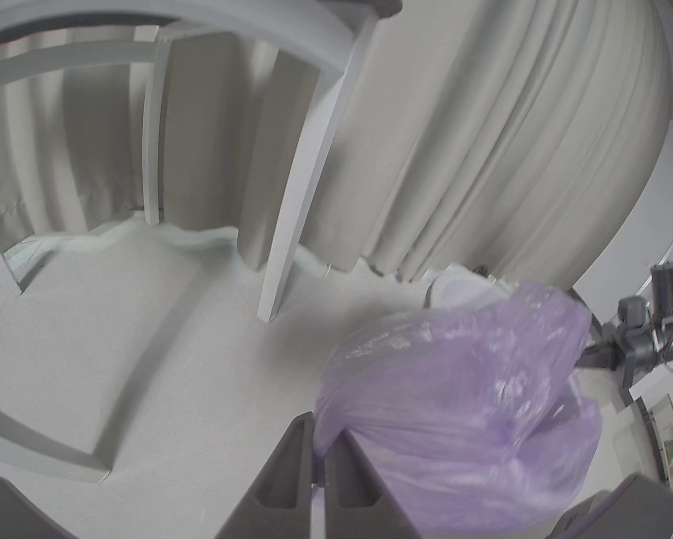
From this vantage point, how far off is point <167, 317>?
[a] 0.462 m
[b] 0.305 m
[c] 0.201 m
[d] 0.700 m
b
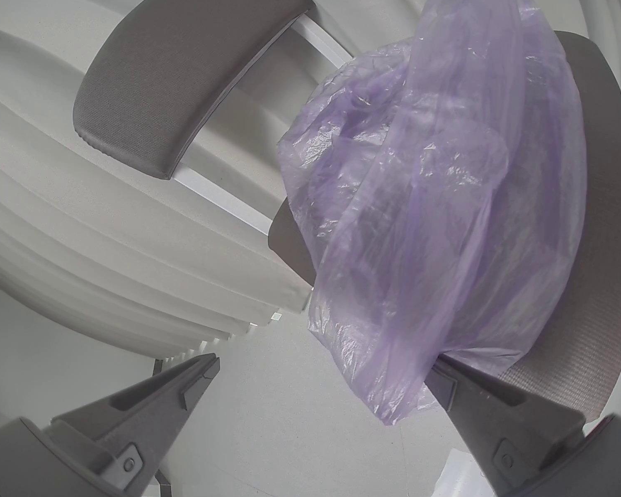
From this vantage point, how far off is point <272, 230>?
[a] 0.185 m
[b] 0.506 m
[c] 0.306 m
c
